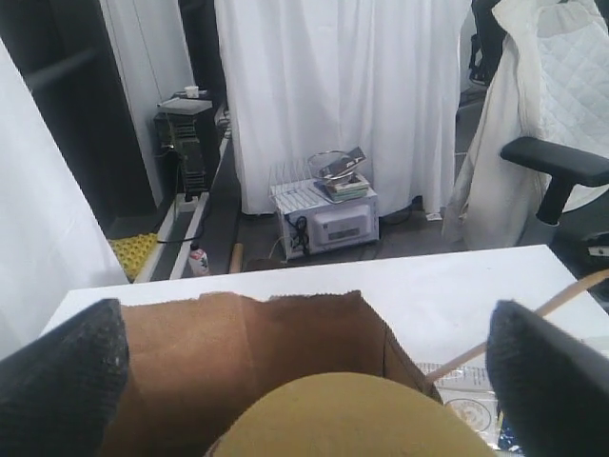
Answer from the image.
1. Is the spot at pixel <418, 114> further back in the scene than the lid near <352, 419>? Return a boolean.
true
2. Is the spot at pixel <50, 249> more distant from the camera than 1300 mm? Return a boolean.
false
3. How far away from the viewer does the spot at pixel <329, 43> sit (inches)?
Its depth is about 71.2 in.
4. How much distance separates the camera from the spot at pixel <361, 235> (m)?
Close to 1.907 m.
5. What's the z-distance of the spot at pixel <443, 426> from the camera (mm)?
It's 143 mm away.
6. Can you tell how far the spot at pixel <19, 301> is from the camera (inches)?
Looks like 26.4 in.
